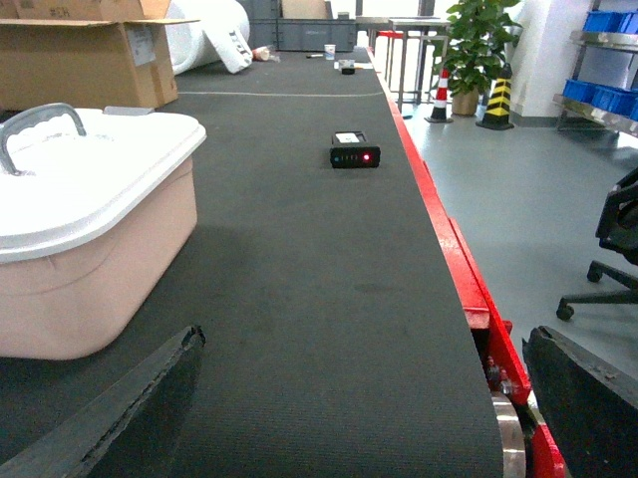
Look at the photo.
To be in line with the box @ (x=90, y=269), the fingertips should slide 20.6 centimeters to the left.
Counting only the direction the gripper points, the box @ (x=90, y=269) is ahead of the jaw tips by 19.3 centimeters.
